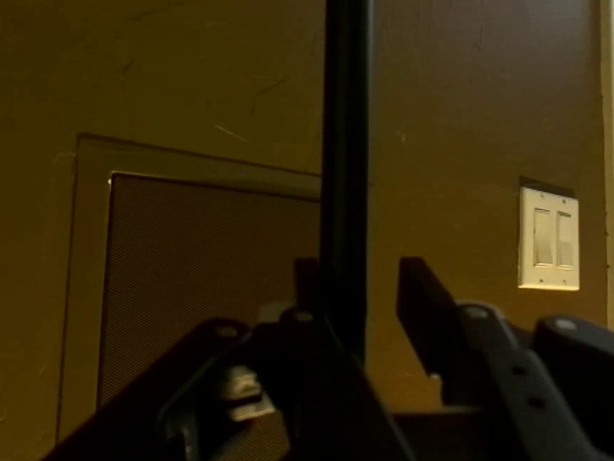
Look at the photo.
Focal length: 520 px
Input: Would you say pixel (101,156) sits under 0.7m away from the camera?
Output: yes
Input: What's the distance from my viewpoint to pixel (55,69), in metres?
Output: about 0.313m
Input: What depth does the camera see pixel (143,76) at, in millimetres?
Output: about 348mm
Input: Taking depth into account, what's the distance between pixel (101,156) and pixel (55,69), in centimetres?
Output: about 5.9cm
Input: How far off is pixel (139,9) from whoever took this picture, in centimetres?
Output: about 34.6cm
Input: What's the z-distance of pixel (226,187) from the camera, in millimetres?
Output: about 386mm
